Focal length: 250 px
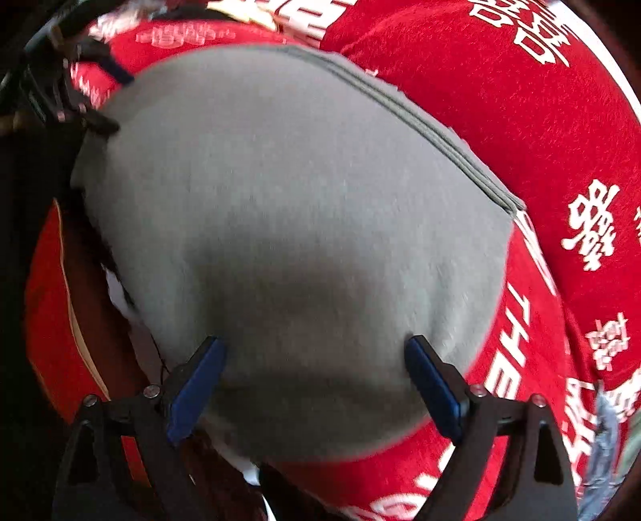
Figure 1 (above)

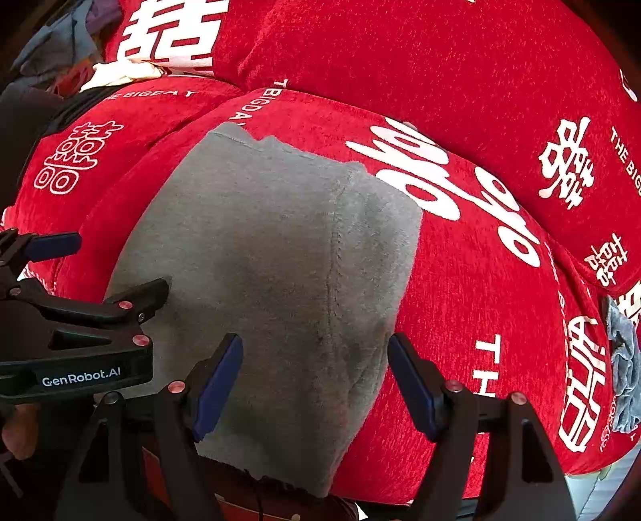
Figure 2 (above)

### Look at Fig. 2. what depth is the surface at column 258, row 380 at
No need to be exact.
About 125 millimetres.

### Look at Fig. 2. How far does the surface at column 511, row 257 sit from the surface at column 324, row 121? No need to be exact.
About 338 millimetres.

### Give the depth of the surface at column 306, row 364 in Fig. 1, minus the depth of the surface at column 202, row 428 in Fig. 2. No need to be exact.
43 millimetres.

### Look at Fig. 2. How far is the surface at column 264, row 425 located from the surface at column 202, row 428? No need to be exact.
About 68 millimetres.

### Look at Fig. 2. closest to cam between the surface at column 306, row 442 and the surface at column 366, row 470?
The surface at column 306, row 442.

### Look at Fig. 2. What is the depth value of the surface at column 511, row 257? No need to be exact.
About 266 millimetres.

